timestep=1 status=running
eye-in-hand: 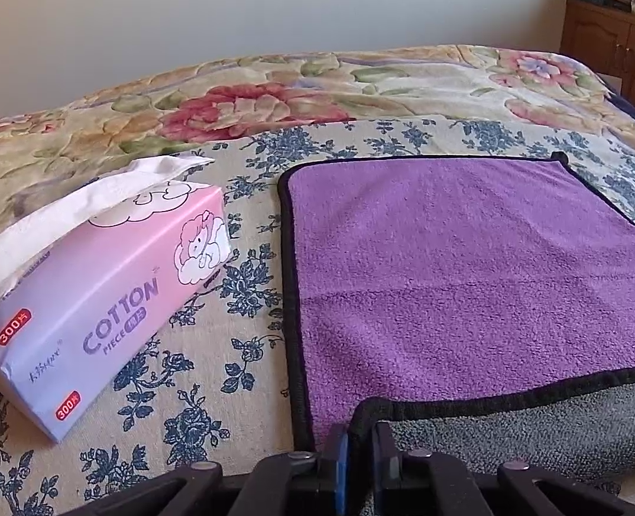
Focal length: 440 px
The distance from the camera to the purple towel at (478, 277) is 24.5 cm.
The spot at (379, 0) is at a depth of 138.8 cm.
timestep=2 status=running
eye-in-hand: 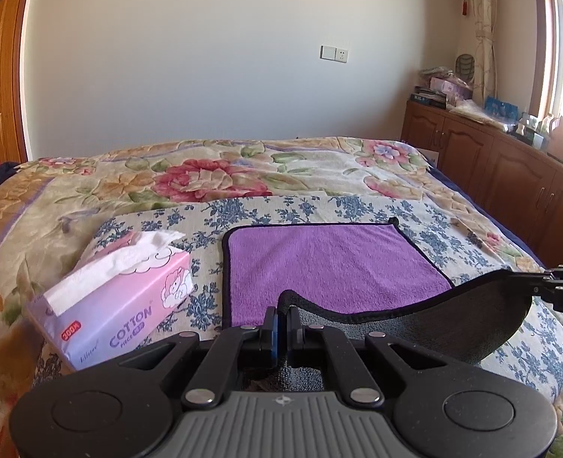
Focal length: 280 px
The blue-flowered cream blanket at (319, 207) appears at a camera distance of 49.2 cm.
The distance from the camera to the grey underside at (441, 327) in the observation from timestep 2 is 19.2 cm.
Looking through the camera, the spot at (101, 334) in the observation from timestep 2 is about 16.8 cm away.
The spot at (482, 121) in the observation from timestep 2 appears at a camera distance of 108.4 cm.
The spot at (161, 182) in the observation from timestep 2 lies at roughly 59.8 cm from the camera.
